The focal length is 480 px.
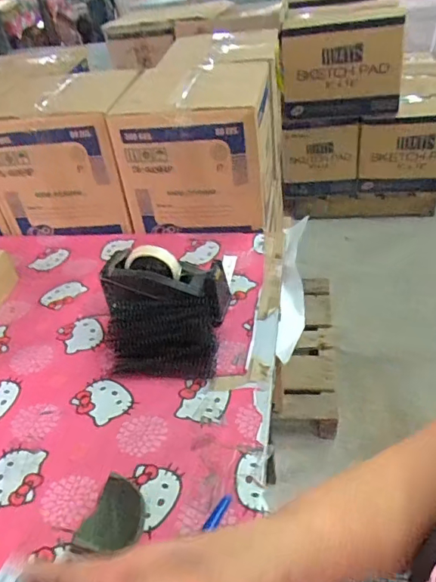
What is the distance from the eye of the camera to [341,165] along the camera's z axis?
2.035 meters

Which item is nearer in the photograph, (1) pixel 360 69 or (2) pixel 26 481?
(2) pixel 26 481

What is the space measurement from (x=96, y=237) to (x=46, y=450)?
19.75 inches

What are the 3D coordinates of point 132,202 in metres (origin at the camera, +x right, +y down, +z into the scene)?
(-0.173, -0.180, 0.983)

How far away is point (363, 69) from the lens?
1819 mm

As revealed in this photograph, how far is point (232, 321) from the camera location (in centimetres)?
79.0

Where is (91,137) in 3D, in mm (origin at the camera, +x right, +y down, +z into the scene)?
(-238, -287, 910)

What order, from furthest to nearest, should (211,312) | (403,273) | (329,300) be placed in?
(403,273) → (329,300) → (211,312)

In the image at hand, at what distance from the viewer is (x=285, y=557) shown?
0.827ft

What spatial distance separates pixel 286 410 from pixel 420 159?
129.3cm

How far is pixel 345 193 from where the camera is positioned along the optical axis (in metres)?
2.140

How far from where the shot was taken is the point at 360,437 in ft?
4.447

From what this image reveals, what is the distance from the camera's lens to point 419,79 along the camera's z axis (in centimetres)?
214.6

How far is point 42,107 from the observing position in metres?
0.914

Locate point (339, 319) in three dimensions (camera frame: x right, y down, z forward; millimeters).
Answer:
(430, 100, 1691)

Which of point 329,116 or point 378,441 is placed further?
point 329,116

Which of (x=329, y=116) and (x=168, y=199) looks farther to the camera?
(x=329, y=116)

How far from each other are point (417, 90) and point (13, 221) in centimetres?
178.0

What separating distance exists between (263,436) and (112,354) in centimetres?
26.1

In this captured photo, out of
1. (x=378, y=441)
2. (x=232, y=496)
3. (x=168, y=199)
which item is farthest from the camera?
(x=378, y=441)

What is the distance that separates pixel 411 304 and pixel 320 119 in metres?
0.828

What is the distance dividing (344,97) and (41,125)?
1369mm

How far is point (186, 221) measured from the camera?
39.14 inches
